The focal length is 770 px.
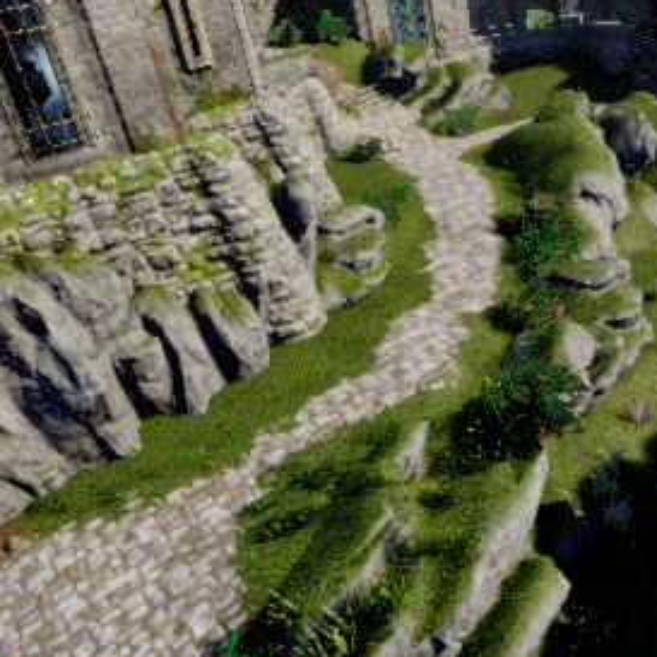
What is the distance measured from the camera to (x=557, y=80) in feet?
134

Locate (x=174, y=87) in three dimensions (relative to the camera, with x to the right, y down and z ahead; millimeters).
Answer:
(-3357, -5419, 18467)

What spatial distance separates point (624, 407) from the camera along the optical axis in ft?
55.4

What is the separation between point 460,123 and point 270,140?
14.1m

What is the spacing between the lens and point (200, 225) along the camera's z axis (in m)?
18.8

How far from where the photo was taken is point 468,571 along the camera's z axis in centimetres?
1131

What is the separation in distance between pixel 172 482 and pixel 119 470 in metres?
1.43

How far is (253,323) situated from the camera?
1853 cm

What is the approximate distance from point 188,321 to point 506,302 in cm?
774

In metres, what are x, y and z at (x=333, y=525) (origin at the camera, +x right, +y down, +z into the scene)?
(0.14, 3.39, 13.07)

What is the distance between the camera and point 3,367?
53.4ft

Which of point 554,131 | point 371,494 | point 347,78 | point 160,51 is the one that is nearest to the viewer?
point 371,494

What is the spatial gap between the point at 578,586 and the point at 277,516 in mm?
5653

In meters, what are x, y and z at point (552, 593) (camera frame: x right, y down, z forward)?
(3.74, 4.40, 12.17)

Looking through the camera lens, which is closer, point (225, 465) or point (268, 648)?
point (268, 648)

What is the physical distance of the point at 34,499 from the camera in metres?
16.2

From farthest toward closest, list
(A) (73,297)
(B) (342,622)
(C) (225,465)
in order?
1. (A) (73,297)
2. (C) (225,465)
3. (B) (342,622)

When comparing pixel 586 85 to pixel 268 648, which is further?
pixel 586 85

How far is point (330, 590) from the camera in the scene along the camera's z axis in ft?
37.4

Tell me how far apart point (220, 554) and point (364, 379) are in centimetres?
564

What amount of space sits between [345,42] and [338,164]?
12.0m

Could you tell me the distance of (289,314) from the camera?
1956cm

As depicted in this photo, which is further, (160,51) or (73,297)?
(160,51)
